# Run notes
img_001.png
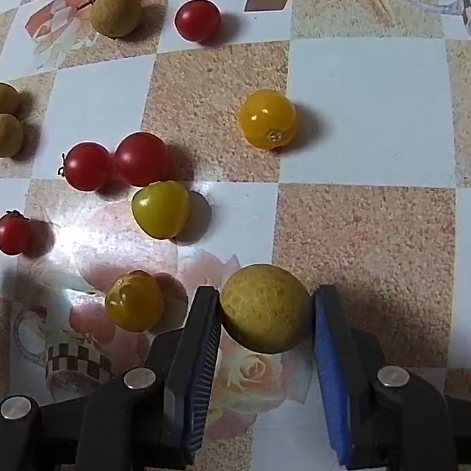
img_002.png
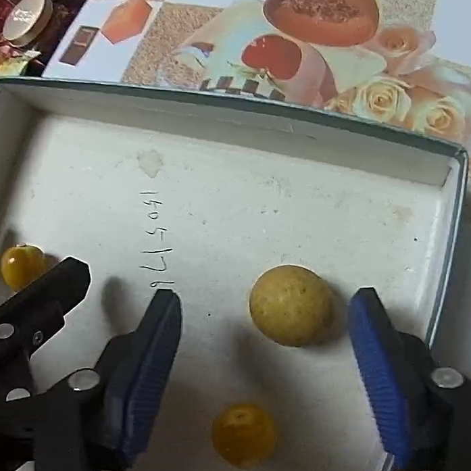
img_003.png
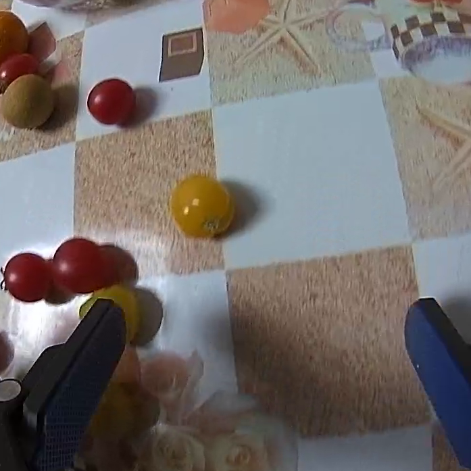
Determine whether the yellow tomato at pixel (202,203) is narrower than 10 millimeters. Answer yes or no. No
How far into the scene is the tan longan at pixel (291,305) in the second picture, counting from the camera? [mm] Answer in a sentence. The camera depth at the tan longan at pixel (291,305) in the second picture is 118 millimeters.
